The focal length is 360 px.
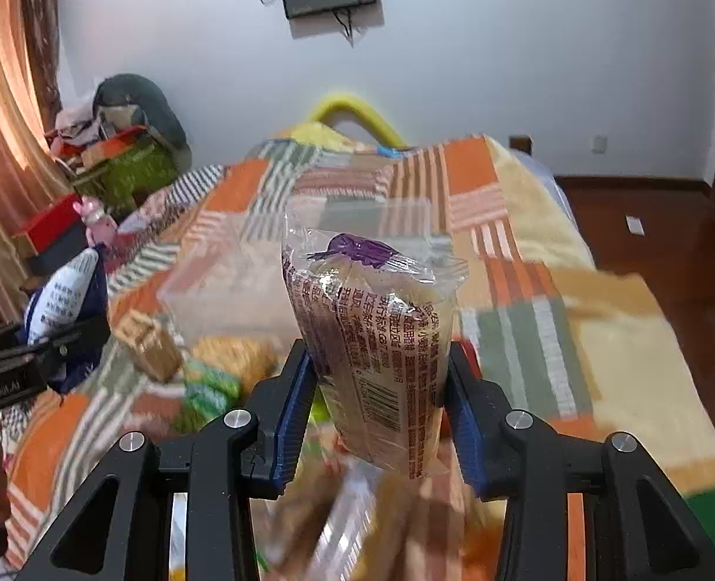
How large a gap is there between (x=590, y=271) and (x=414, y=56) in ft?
4.493

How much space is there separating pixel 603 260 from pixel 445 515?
1.342 metres

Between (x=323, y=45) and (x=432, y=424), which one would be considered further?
(x=323, y=45)

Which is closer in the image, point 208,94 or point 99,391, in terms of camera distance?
point 99,391

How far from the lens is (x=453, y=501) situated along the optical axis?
7.51 inches

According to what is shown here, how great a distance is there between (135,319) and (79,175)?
1655 millimetres

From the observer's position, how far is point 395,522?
0.168m

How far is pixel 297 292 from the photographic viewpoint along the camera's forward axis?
3.72 inches

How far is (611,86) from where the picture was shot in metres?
1.183

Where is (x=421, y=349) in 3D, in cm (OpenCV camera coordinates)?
(1.5, 1.4, 8.4)

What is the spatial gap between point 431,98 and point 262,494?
166.1 centimetres

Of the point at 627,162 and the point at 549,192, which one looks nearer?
the point at 549,192

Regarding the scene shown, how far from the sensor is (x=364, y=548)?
0.152 m

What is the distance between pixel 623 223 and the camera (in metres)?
1.292

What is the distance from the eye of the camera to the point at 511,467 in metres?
0.064

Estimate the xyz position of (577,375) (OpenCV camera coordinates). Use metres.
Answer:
(0.174, 0.071, 0.245)

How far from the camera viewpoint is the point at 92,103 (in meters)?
1.309

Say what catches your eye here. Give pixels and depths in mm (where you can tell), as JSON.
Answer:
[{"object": "clear plastic bin", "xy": [245, 262]}, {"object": "wooden floor", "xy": [648, 204], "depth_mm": 1368}, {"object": "tan boxed snack", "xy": [148, 344], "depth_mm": 314}]
